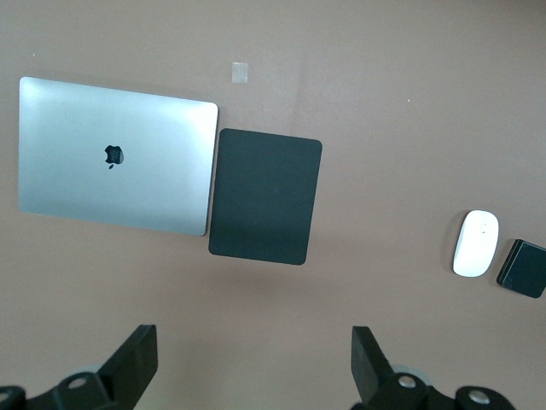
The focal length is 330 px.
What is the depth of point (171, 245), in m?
0.549
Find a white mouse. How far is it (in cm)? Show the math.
Position in the image: (476, 245)
Opposite edges: (469, 275), (485, 211)
Size in the image = sqrt((485 - 469)^2 + (275 - 211)^2) = 66 px
True size: about 11.0 cm
Depth = focal length * true size / size in the image = 330 * 11.0 / 66 = 55.0 cm
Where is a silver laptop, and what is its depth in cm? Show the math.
Position in the image: (118, 157)
Opposite edges: (20, 143), (212, 170)
Size in the image = sqrt((212 - 20)^2 + (170 - 143)^2) = 194 px
True size: about 29.9 cm
Depth = focal length * true size / size in the image = 330 * 29.9 / 194 = 50.9 cm
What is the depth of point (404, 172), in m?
0.529
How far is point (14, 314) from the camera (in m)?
0.569
